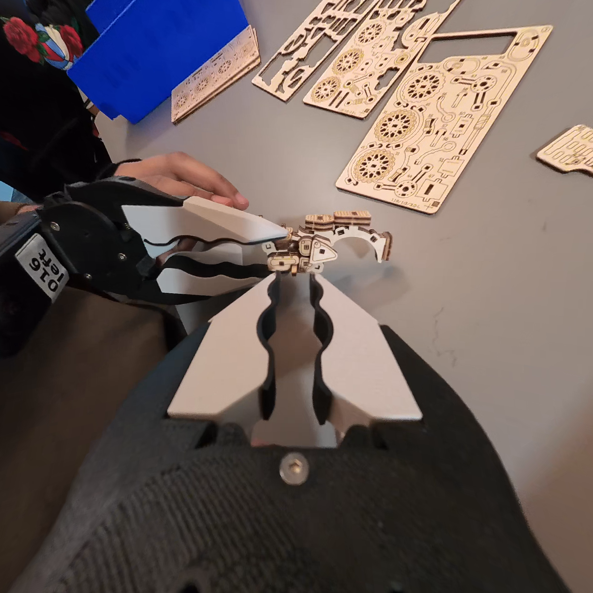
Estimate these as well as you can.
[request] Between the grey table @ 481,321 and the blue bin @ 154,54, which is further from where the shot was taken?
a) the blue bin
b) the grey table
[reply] a
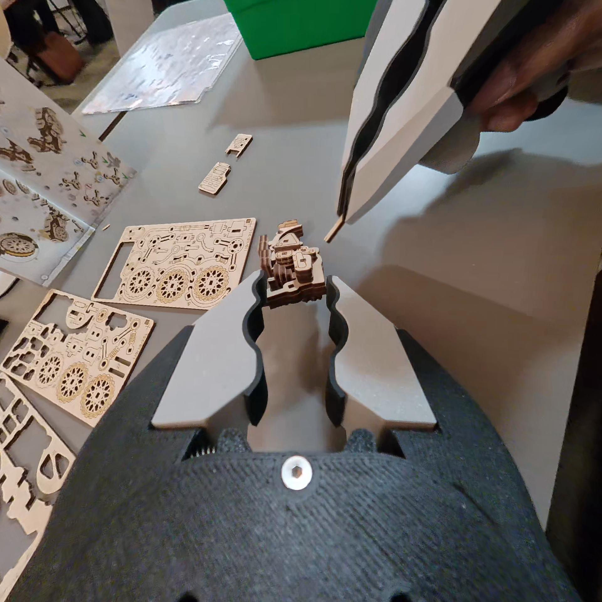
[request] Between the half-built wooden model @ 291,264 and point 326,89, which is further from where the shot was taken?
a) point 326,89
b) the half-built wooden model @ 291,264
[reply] a
